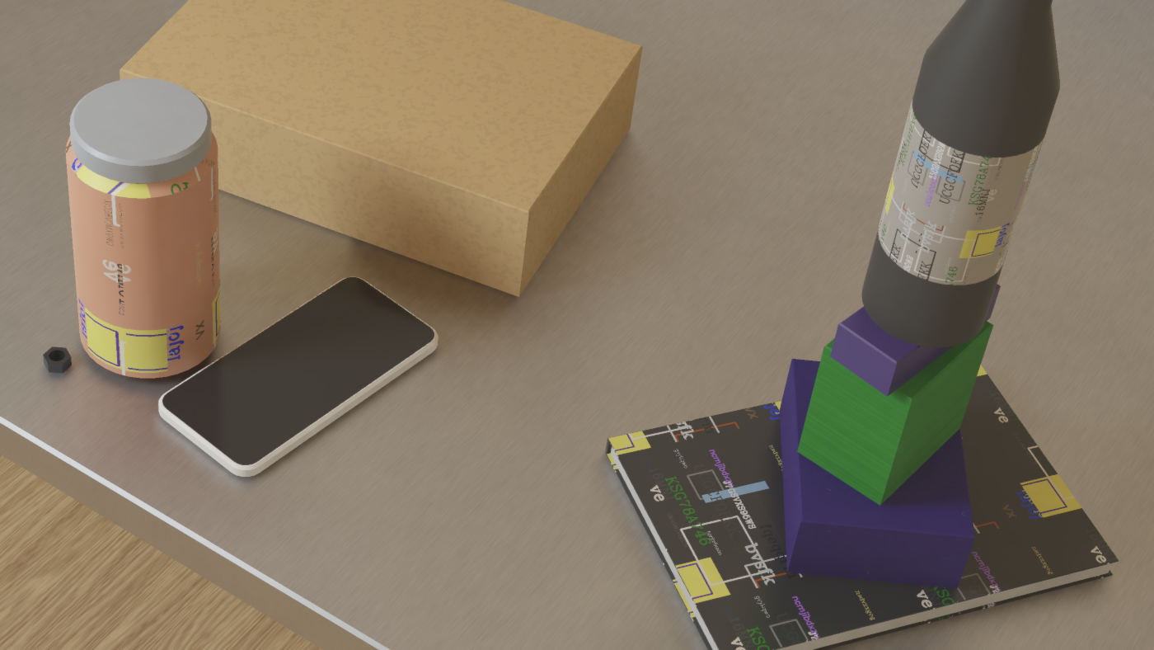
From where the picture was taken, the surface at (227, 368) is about 115.1 cm away.
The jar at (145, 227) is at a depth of 107.0 cm.
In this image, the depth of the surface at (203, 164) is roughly 107.4 cm.
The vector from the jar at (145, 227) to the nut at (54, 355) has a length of 12.3 cm.
